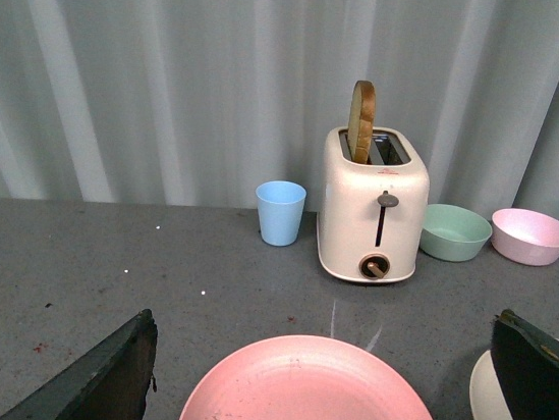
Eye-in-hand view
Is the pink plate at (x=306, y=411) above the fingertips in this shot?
No.
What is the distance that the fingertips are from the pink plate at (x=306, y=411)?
Roughly 332 mm.
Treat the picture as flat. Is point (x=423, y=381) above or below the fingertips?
Below.
